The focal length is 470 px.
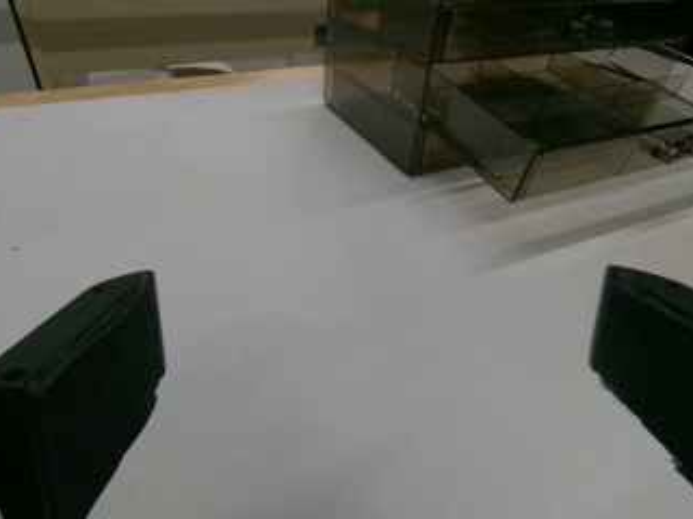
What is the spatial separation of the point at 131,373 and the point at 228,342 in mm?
115

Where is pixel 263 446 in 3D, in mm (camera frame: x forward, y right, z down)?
(156, -28, 63)

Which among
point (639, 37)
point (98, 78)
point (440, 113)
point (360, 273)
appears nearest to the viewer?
point (360, 273)

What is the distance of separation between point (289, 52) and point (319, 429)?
4.994 ft

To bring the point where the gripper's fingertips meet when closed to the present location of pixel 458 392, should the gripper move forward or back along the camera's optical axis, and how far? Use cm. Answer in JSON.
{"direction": "forward", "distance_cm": 6.6}

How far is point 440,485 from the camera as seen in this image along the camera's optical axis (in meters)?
0.151

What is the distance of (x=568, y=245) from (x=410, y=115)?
0.389 feet

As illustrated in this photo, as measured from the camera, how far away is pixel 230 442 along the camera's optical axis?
15.6 cm

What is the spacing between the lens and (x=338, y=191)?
288mm

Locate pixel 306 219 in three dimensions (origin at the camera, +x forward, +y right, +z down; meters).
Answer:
(0.262, -0.023, -0.022)

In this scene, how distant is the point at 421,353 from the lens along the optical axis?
193mm

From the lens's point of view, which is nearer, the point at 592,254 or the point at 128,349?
the point at 128,349

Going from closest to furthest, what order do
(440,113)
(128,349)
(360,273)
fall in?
(128,349) → (360,273) → (440,113)

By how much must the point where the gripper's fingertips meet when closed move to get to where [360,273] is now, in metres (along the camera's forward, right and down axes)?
(0.115, 0.002, -0.001)

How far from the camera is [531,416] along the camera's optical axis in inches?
6.85

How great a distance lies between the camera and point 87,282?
0.210 meters

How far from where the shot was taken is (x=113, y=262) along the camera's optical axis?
221 millimetres

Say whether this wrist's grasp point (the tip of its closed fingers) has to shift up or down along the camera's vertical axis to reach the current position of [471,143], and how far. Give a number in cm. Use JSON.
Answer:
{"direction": "up", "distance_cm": 7.1}

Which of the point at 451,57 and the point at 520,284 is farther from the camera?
the point at 451,57

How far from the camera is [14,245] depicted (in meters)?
0.225

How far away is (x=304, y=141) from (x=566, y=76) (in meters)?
0.181

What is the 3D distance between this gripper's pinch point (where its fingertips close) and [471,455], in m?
0.083

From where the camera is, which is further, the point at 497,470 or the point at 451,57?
the point at 451,57

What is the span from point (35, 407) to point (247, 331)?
0.141 meters

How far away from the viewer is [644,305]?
8.0cm

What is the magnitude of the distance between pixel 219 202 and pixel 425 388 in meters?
0.160

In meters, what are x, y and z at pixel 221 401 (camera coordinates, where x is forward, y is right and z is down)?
(0.168, -0.045, 0.051)
